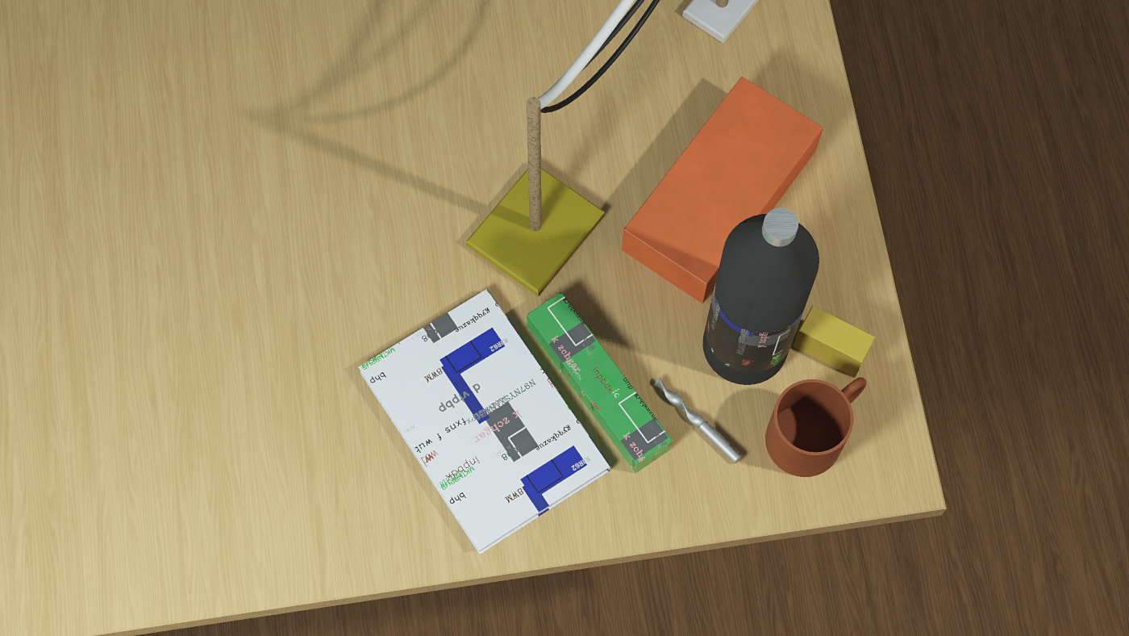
The distance between the lens and the block at column 834, row 341 is 185 cm.
From the camera's viewpoint, the farther of the point at column 1057, row 559 and the mug at column 811, row 425 is the point at column 1057, row 559.
Looking at the point at column 1107, row 50 and the box at column 720, row 186, the one further back is the point at column 1107, row 50.
Comparing how far the point at column 991, row 366 and the point at column 472, row 396 are from the camera, the farther is the point at column 991, row 366.
The point at column 939, row 85 appears at a camera distance of 286 cm.
The point at column 478, row 458 appears at a camera distance of 184 cm.
As the crow flies, the point at column 858, row 335 to the mug at column 811, row 425 is 10 cm.
